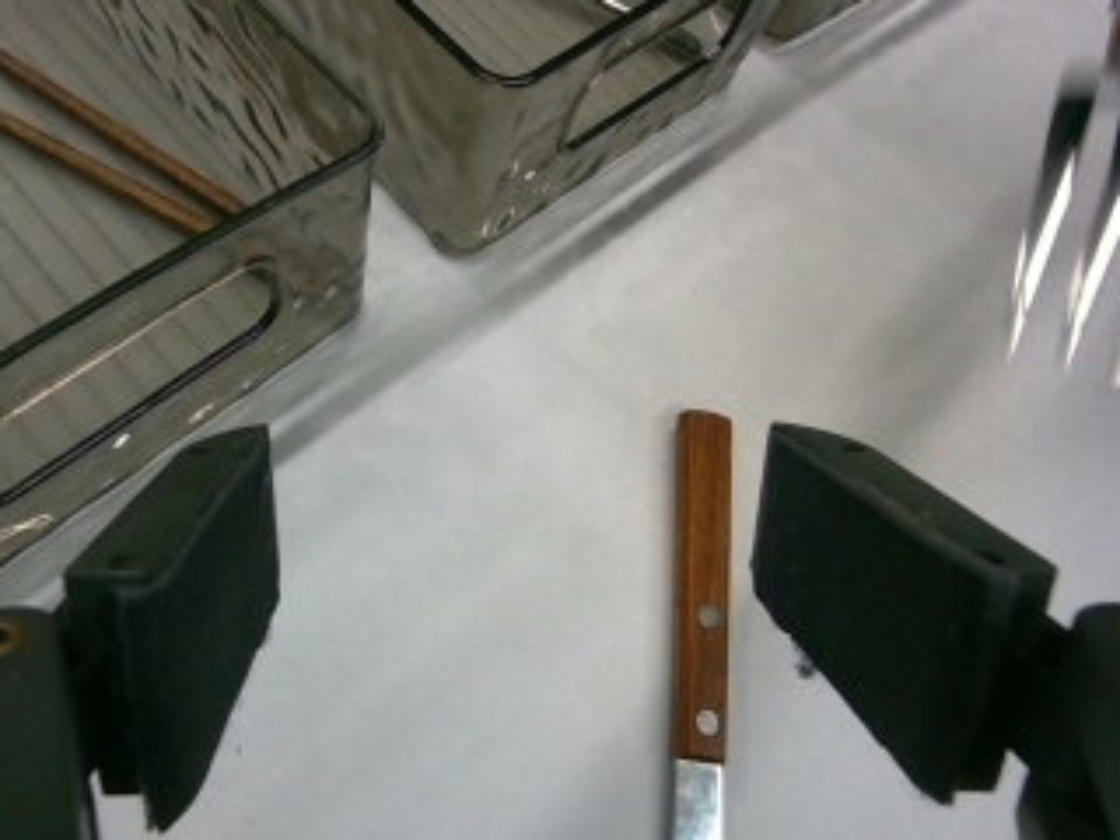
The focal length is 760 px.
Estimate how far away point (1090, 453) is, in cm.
25.7
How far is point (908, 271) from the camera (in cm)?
27.7
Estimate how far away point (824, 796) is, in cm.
20.1
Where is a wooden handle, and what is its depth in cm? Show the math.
Pixel: (701, 432)
Opposite edges: (700, 757), (704, 414)
Size in the image = sqrt((704 - 700)^2 + (757 - 414)^2) = 343 px
Actual size ≈ 9.5 cm
Distance from the camera = focal length * actual size / size in the image = 760 * 9.5 / 343 = 21.0 cm
